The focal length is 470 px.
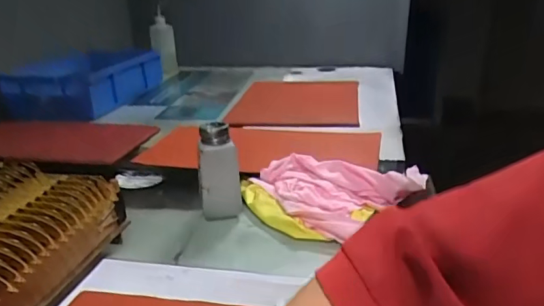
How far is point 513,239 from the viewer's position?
237 millimetres

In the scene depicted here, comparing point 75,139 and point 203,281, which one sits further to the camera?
point 75,139

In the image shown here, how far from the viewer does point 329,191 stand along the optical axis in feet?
2.235

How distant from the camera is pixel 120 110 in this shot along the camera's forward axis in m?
1.124

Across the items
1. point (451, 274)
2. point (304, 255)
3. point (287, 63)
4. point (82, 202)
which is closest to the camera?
point (451, 274)

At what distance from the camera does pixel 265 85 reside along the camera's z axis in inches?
46.59

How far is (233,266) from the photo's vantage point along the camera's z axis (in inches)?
21.37

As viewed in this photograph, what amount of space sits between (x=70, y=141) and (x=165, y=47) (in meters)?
0.916

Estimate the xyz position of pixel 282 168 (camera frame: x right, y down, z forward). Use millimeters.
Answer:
(16, 25, 730)

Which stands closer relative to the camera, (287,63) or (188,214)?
(188,214)

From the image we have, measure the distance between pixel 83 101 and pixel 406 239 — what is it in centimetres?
98.6

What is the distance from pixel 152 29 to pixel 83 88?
2.293 feet

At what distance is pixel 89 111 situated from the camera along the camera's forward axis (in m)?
1.114

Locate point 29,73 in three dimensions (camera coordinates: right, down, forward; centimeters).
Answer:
(-54.2, -17.6, 107.1)

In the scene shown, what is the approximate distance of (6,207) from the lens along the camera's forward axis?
47.3 centimetres

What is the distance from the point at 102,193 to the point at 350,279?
13.85 inches

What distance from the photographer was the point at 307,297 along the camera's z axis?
0.303 meters

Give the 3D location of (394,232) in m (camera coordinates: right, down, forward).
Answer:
(0.076, 0.050, 0.290)

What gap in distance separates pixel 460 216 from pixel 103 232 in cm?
43.3

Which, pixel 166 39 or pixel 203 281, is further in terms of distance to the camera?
pixel 166 39

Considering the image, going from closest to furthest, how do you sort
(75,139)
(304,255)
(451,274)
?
(451,274) → (304,255) → (75,139)

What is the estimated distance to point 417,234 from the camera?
0.924 ft

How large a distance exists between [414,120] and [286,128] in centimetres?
177.0
